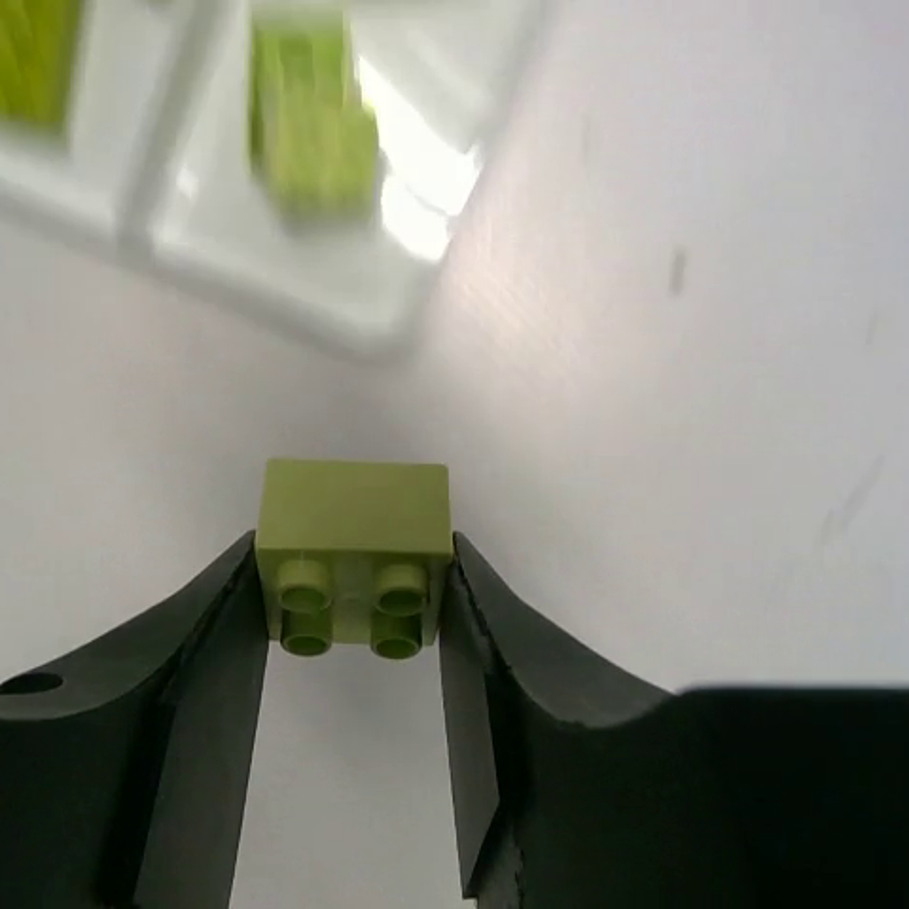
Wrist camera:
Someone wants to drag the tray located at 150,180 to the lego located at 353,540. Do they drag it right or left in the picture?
Right

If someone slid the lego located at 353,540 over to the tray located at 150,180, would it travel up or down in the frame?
Up

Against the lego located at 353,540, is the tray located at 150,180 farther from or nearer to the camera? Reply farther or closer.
Farther

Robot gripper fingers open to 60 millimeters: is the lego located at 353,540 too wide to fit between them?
No

